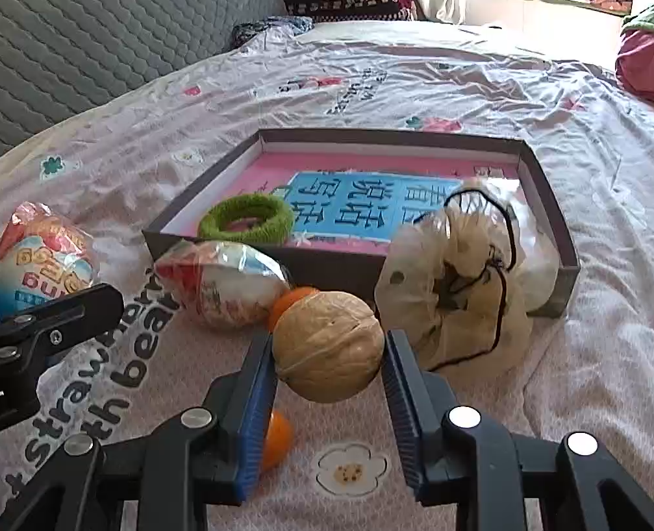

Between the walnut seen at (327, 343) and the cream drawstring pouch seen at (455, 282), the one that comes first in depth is the walnut.
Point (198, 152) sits 445 mm from the camera.
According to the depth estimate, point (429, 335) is 191 mm from the camera.
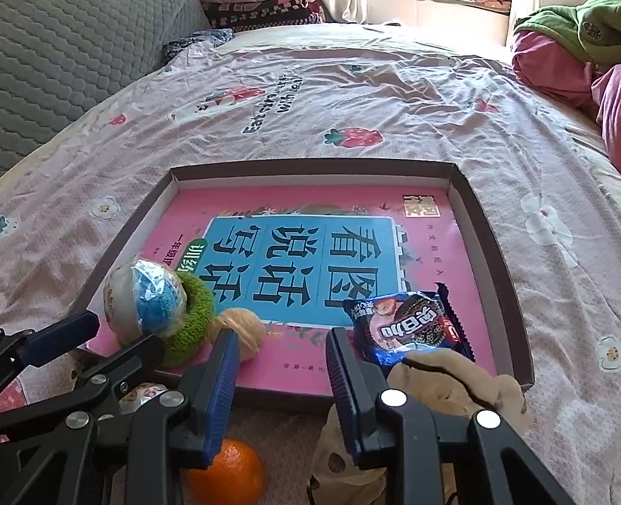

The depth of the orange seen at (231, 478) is 115 mm.
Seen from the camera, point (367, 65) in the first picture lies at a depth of 745 mm.
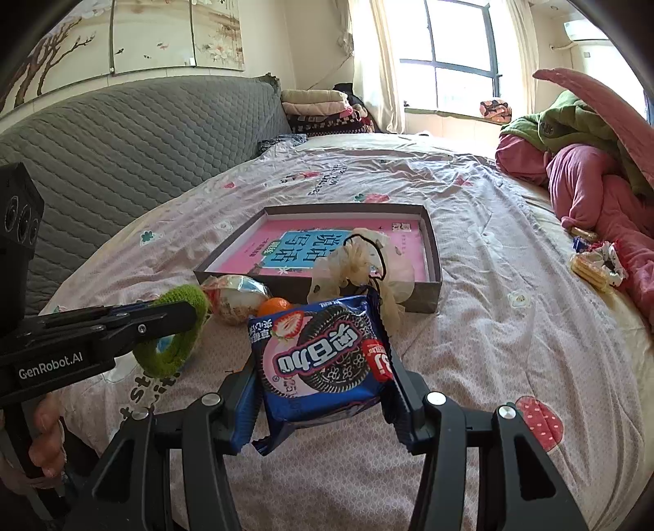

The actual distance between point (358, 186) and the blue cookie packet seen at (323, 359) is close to 564 mm.
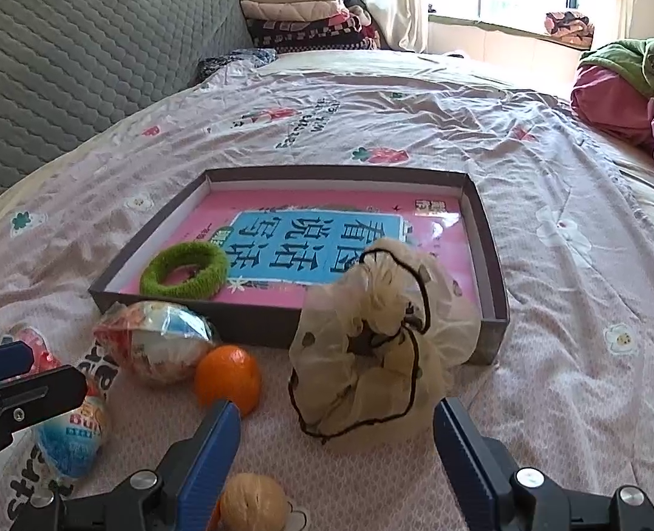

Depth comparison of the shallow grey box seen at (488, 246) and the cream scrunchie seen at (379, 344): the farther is the shallow grey box.
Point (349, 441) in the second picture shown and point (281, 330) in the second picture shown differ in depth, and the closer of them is point (349, 441) in the second picture shown.
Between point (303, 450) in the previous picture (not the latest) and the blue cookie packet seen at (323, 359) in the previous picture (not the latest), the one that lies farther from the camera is point (303, 450) in the previous picture (not the latest).
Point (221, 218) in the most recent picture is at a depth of 382 mm.
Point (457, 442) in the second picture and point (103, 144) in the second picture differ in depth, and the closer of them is point (457, 442) in the second picture.
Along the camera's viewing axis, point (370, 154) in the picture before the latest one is 841 mm out.
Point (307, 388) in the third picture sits 87 mm from the camera.
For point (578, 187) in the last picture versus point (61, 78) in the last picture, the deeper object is point (61, 78) in the last picture.
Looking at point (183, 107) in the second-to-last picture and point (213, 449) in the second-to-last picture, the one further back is point (183, 107) in the second-to-last picture.
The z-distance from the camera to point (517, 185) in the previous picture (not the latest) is 574 mm.
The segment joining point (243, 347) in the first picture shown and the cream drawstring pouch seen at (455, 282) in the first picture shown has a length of 121 mm.
